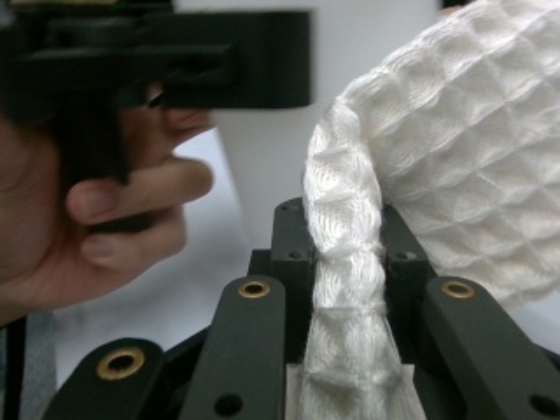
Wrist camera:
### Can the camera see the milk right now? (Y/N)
N

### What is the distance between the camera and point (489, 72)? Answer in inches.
3.6 inches

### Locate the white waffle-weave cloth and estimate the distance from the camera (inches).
(473, 175), 4.1 inches

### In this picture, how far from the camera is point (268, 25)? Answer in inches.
3.4 inches

